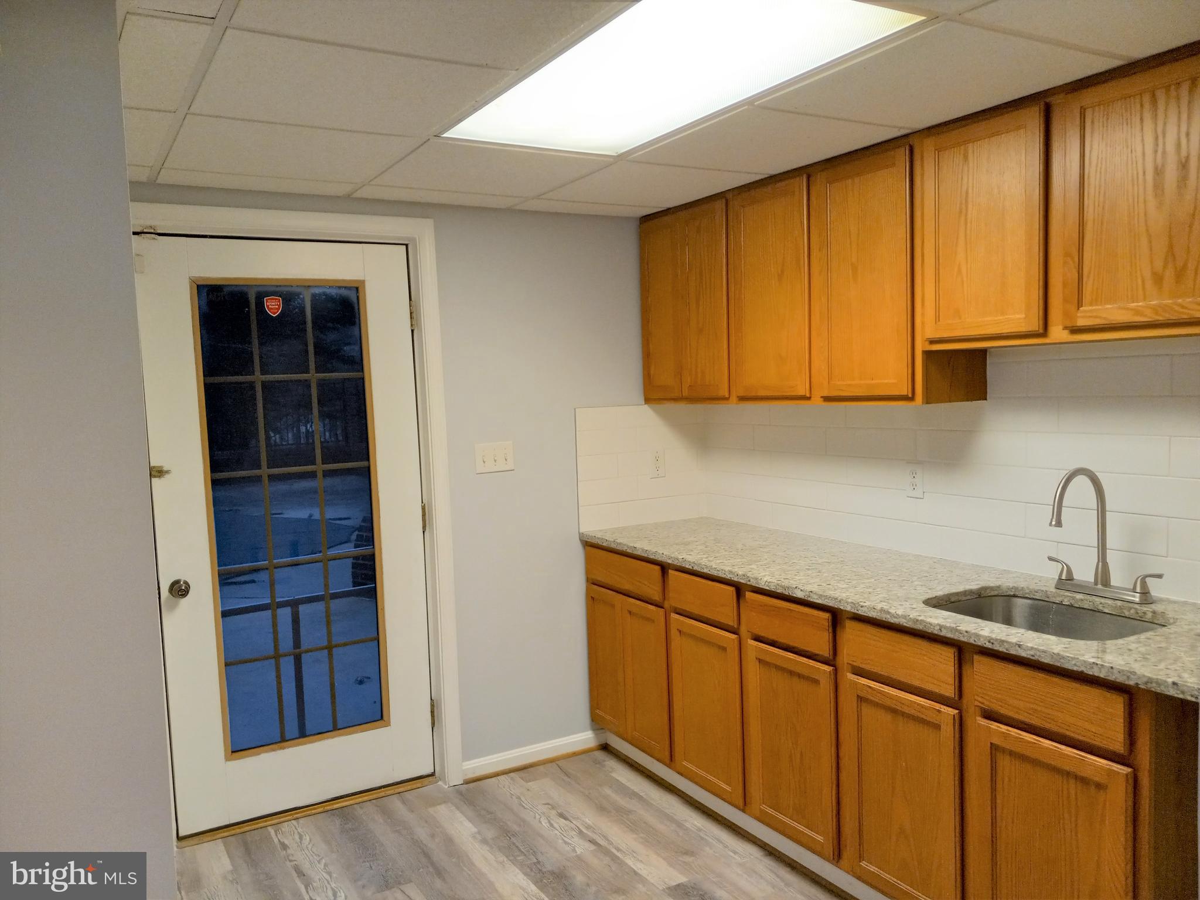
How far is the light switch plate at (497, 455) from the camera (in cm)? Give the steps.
Opposite edges: (475, 457), (513, 457)
True size ~ 14.8 cm
Apparent size = 513 - 475 = 38 px
Focal length ~ 940 px
Distance = focal length * true size / apparent size = 940 * 14.8 / 38 = 366.1 cm
